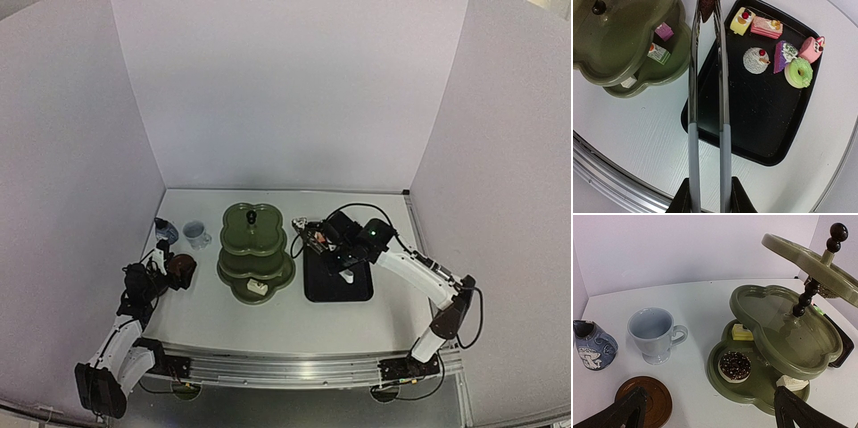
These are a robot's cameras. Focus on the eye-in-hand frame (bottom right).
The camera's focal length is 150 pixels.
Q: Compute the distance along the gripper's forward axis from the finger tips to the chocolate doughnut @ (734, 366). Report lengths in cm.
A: Around 15.8cm to go.
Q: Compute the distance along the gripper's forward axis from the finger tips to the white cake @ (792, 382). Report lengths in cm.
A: Around 12.4cm to go.
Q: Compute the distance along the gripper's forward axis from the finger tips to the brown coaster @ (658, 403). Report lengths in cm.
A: Around 8.3cm to go.
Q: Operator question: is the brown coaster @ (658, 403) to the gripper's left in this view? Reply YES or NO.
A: YES
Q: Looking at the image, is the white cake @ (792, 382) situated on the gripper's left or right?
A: Right, as far as I can tell.
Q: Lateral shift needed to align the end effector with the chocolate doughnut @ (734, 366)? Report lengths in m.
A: Around 0.046m right.
